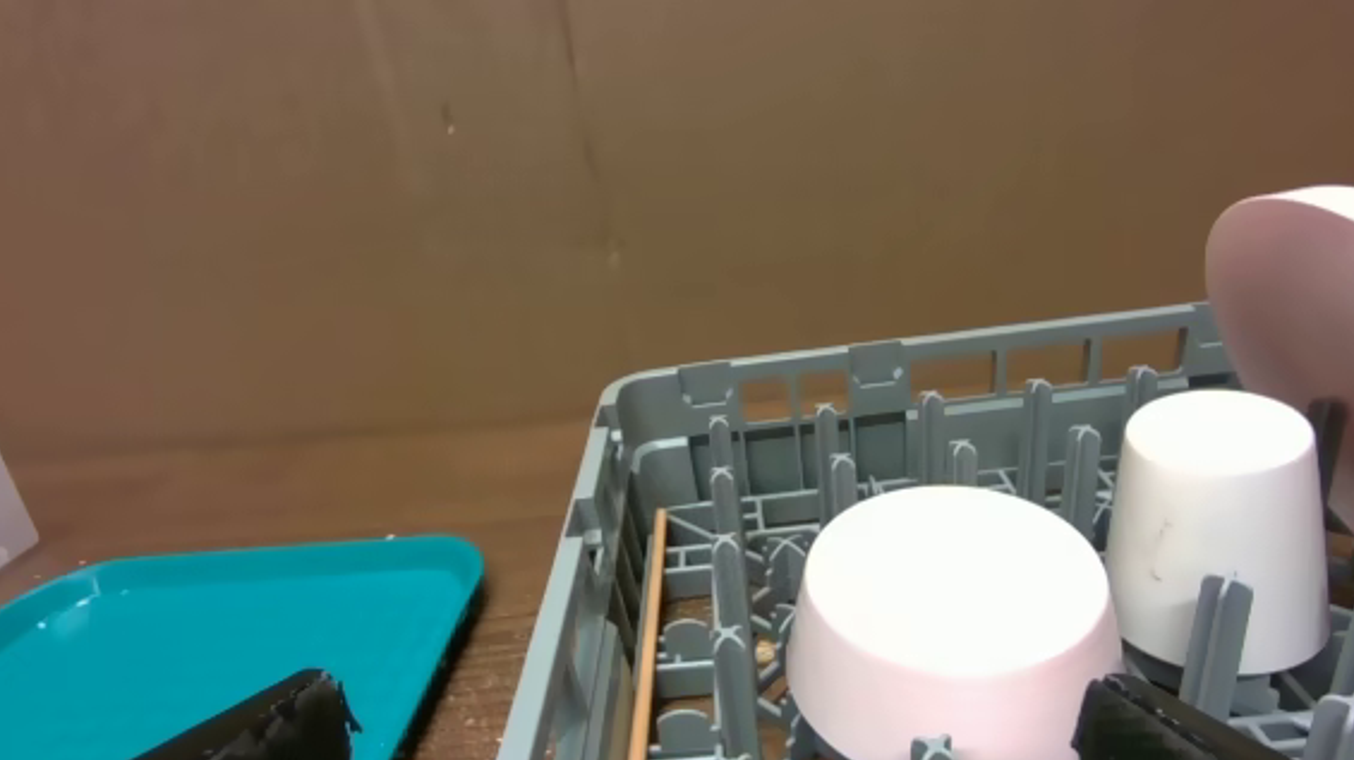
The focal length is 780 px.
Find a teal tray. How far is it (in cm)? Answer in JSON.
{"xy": [147, 638], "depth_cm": 44.3}
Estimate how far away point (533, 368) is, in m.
0.647
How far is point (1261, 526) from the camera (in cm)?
25.6
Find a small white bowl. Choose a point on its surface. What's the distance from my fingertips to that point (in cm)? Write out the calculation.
Where the fingertips would meet: pixel (710, 714), depth ~ 9.5 cm
Small white bowl: pixel (954, 631), depth ~ 23.4 cm
Ahead = object depth - fingertip depth = 23.4 - 9.5 = 13.9 cm
Right of the fingertips ~ 7.3 cm
Down from the fingertips ~ 2.6 cm
Straight-line distance = sqrt(ahead**2 + right**2 + down**2) = sqrt(13.9**2 + 7.3**2 + 2.6**2) = 15.9 cm
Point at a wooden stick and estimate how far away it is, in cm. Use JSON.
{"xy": [657, 543], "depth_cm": 43.2}
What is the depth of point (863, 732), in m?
0.243
